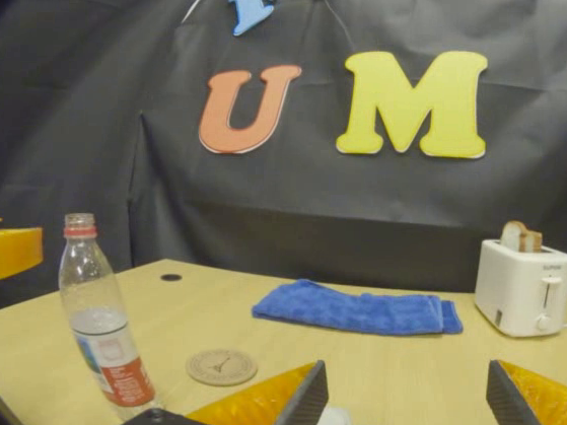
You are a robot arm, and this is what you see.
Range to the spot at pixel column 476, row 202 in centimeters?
62.3 centimetres.

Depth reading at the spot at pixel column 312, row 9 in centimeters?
85.5 centimetres.

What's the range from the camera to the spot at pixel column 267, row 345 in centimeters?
46.3 centimetres.

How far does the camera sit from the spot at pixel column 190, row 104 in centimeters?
98.7 centimetres.

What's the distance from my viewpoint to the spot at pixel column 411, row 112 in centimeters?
70.3 centimetres.

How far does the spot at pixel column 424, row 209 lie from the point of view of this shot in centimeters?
68.0 centimetres.

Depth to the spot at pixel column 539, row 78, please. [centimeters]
53.3 centimetres.

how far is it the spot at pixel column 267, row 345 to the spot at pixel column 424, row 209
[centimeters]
47.5 centimetres.

